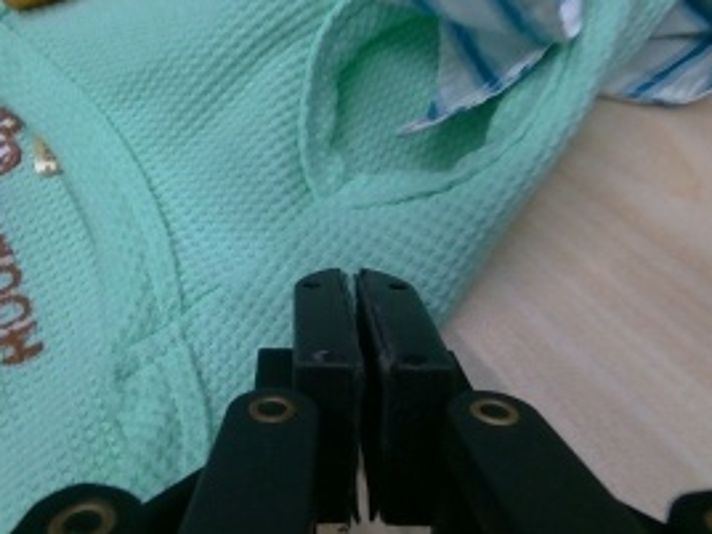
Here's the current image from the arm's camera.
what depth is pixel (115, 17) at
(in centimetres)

13.7 centimetres.

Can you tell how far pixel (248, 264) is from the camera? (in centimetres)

10.1 centimetres.

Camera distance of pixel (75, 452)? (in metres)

0.087 metres.

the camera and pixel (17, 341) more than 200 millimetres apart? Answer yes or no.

No.

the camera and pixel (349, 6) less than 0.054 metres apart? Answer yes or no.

No.

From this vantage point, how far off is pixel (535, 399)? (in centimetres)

11.5 centimetres.

